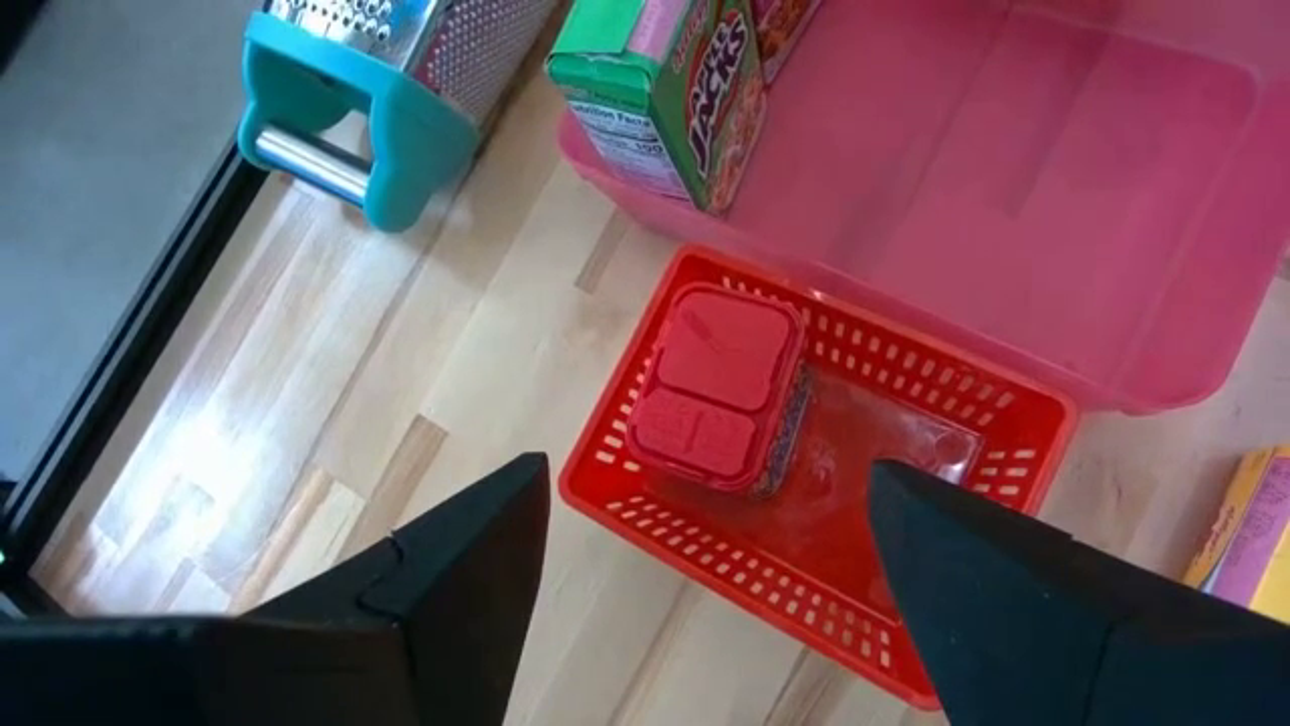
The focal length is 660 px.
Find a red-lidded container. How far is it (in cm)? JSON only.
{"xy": [710, 420], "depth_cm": 21.4}
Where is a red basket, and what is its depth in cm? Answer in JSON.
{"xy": [781, 553], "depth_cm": 27.8}
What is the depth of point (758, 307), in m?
0.217
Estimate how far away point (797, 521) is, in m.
0.279
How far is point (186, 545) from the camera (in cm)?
36.2
